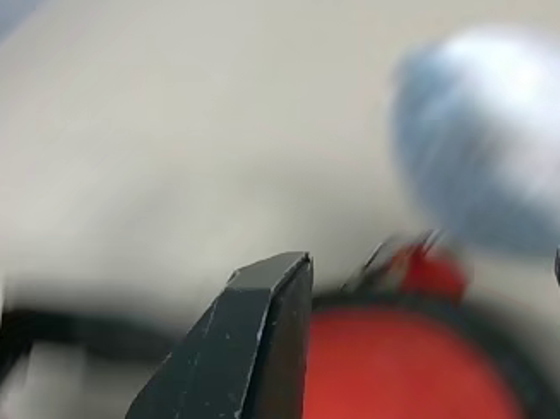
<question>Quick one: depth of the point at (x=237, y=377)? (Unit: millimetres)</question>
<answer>68 millimetres.</answer>
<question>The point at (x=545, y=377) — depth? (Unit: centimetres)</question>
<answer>18.5 centimetres.</answer>
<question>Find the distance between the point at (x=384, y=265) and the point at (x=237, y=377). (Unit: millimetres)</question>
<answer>180 millimetres.</answer>
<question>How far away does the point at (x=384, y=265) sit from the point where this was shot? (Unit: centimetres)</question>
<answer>24.3 centimetres.</answer>
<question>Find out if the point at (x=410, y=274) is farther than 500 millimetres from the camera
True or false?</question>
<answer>False.</answer>
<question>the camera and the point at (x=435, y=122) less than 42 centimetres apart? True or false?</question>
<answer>True.</answer>
